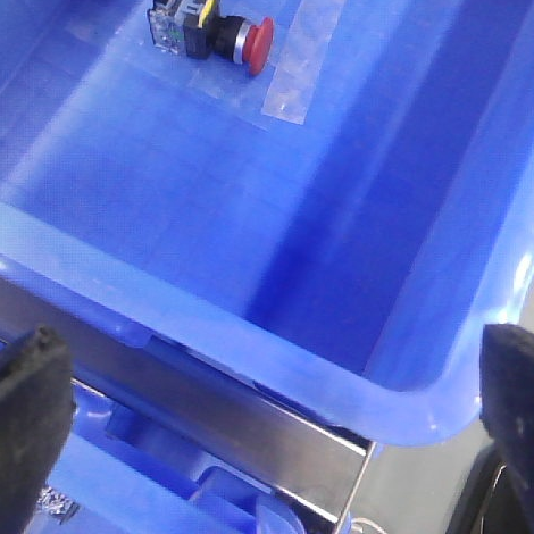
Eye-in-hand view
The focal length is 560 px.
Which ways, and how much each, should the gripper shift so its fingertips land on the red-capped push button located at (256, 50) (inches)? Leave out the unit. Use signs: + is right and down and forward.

(-0.2, -2.3, 11.9)

